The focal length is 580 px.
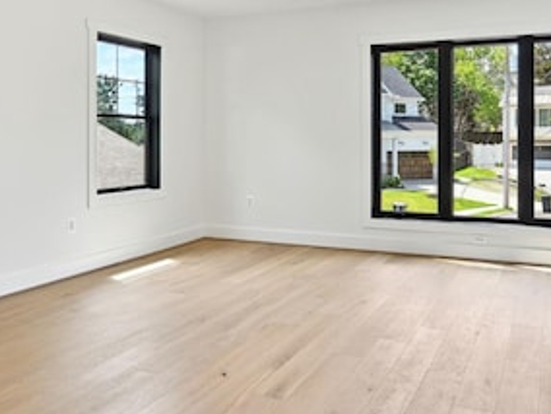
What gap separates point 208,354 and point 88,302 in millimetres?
1406

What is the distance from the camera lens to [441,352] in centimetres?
314

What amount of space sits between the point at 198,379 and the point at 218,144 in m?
4.00

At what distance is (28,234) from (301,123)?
2.82 m

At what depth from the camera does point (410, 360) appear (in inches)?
120

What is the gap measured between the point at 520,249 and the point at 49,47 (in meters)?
4.37

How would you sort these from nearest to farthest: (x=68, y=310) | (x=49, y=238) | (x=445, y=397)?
1. (x=445, y=397)
2. (x=68, y=310)
3. (x=49, y=238)

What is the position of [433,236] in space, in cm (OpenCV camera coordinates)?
(154, 27, 555)

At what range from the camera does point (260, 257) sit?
18.4 ft

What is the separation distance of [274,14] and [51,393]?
14.7ft

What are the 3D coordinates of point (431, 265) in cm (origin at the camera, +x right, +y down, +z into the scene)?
(141, 51, 518)

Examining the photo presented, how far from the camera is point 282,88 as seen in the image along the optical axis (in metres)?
6.14

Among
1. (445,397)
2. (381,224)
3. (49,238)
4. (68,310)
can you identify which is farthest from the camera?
(381,224)

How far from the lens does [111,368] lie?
121 inches

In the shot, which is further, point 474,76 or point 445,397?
point 474,76

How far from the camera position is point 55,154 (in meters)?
4.77

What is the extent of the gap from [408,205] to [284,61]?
2.01 m

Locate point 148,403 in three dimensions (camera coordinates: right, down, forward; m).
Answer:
(-0.53, 0.83, 2.67)

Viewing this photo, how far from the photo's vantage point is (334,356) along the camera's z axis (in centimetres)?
314

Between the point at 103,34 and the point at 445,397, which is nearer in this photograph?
the point at 445,397

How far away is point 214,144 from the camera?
6.60 metres

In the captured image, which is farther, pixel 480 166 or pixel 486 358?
pixel 480 166

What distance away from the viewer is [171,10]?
19.5 ft
